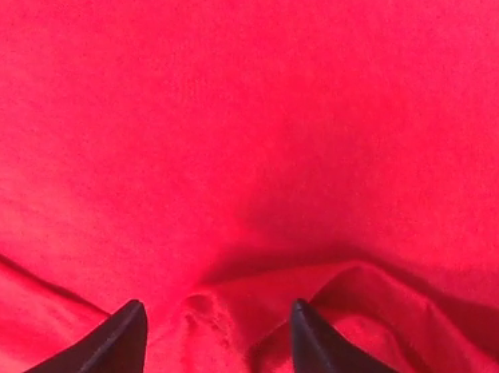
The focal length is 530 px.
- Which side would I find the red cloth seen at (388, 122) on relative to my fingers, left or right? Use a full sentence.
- The side of the gripper that the red cloth seen at (388, 122) is on is the right.
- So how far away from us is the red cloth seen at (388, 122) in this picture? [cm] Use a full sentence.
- From the lens, the red cloth seen at (388, 122) is about 13.1cm away.
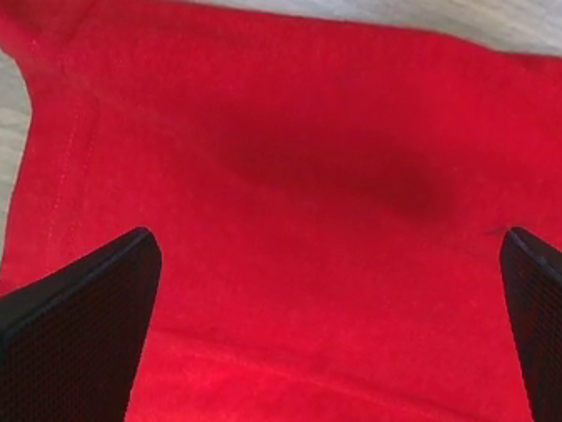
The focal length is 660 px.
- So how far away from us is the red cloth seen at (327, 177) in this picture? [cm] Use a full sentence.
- From the lens, the red cloth seen at (327, 177) is about 20.3cm away.
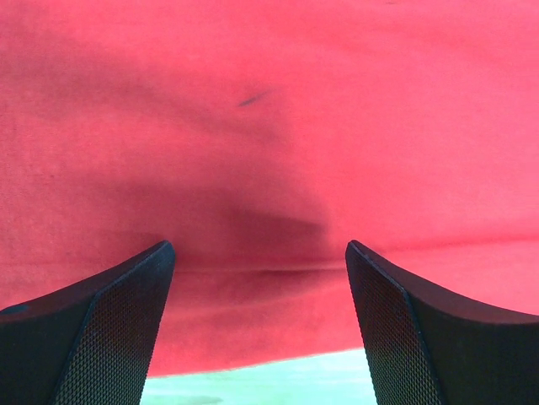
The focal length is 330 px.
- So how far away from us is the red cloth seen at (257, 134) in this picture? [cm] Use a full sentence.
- From the lens, the red cloth seen at (257, 134) is about 14.8cm away.
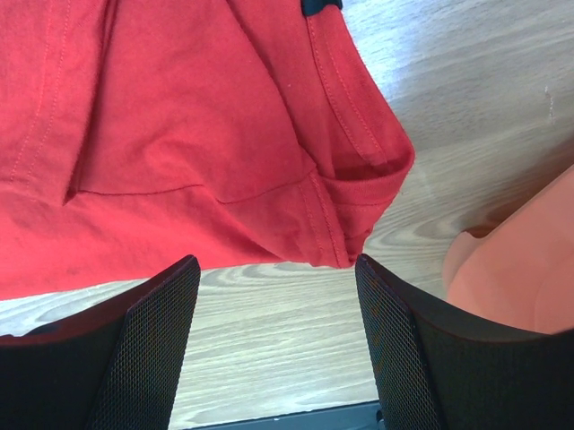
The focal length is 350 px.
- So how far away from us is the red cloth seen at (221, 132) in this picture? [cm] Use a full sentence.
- From the lens, the red cloth seen at (221, 132) is about 16.2cm away.
